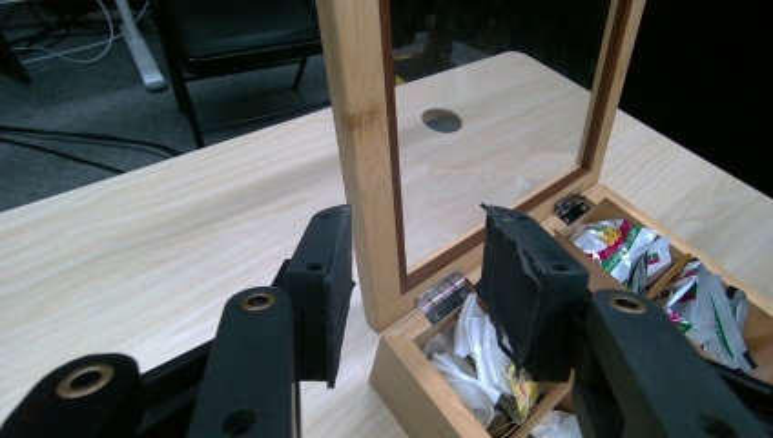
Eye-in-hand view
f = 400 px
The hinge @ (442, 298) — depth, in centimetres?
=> Its depth is about 23.4 centimetres.
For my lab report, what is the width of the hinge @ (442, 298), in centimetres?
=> It's about 1.7 centimetres across.
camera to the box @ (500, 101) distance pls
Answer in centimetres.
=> Estimated at 21.4 centimetres.
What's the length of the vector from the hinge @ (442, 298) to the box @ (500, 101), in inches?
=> Approximately 4.6 inches.
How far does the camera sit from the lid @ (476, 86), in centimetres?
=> The lid @ (476, 86) sits about 19.5 centimetres away.
